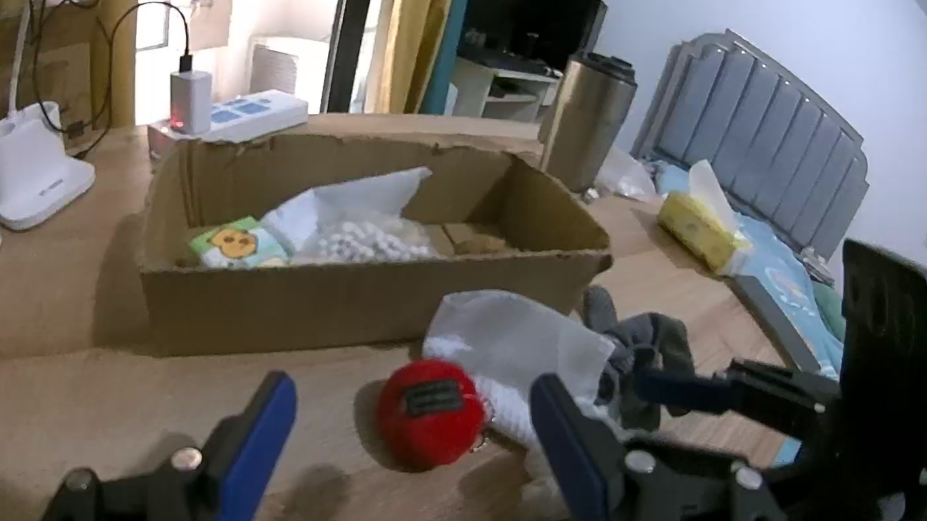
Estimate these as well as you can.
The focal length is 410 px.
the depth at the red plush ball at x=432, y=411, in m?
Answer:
Around 0.166 metres.
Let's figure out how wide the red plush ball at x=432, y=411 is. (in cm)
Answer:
Something like 4.6 centimetres.
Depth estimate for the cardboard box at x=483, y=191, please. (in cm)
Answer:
31.9 centimetres or so.
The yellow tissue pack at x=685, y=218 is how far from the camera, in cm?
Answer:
40.7 centimetres from the camera.
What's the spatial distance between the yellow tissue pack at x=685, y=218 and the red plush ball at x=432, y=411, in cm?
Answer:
That's roughly 42.6 centimetres.
